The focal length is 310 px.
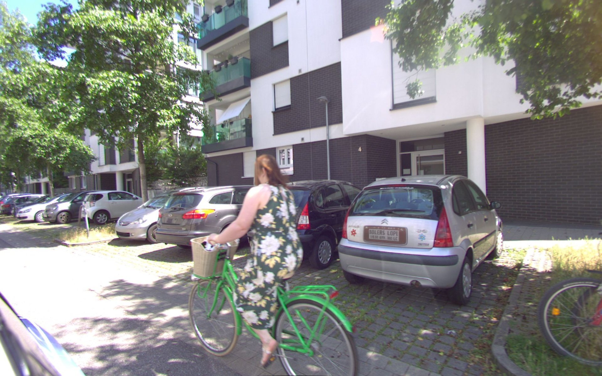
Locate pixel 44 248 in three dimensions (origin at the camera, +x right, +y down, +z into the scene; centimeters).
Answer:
(-751, 176, 930)

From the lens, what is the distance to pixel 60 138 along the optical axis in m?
17.6

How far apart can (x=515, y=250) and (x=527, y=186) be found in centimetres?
450

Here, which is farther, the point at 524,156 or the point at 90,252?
the point at 524,156

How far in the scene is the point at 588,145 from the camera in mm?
8073

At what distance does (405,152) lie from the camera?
13.1m

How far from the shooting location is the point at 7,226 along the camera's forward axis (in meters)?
16.3

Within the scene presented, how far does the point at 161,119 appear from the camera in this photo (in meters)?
10.2

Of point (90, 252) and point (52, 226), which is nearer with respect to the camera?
point (90, 252)

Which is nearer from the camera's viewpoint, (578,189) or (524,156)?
(578,189)

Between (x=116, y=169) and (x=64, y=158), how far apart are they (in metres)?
8.43

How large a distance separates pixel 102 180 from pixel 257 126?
71.2 ft

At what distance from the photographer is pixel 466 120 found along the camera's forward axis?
9.57 metres

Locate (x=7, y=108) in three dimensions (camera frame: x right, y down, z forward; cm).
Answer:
(-1560, -411, 1692)

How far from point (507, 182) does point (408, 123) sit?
11.6ft

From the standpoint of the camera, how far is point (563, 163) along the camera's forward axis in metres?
8.51

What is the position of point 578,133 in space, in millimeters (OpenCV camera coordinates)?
(7403, -1358, 8222)

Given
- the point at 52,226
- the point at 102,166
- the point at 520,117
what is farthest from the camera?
the point at 102,166

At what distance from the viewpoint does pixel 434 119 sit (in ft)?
30.5

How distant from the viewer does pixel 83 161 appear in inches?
756

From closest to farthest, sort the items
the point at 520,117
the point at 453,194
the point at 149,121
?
the point at 453,194 < the point at 520,117 < the point at 149,121

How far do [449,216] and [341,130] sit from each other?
346 inches

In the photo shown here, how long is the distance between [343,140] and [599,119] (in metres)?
7.16
